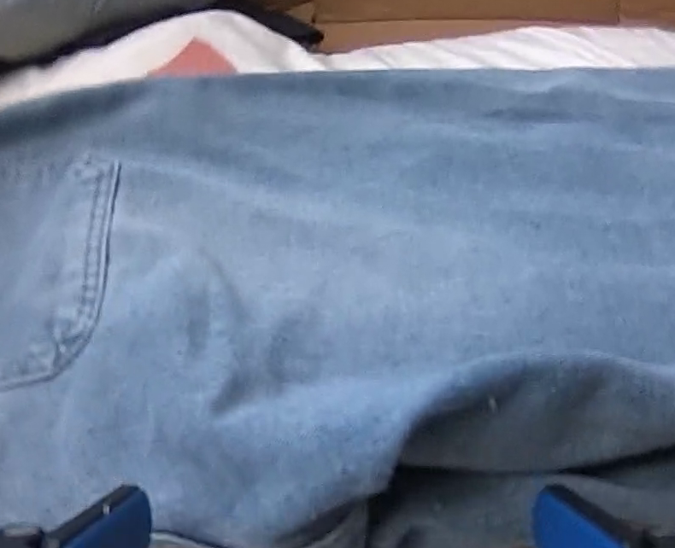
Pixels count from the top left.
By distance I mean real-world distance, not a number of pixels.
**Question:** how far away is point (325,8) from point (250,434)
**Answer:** 0.553 m

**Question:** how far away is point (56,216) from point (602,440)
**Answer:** 0.274 m

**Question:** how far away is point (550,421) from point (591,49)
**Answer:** 0.355 m

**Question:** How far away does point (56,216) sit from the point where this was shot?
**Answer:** 0.307 m

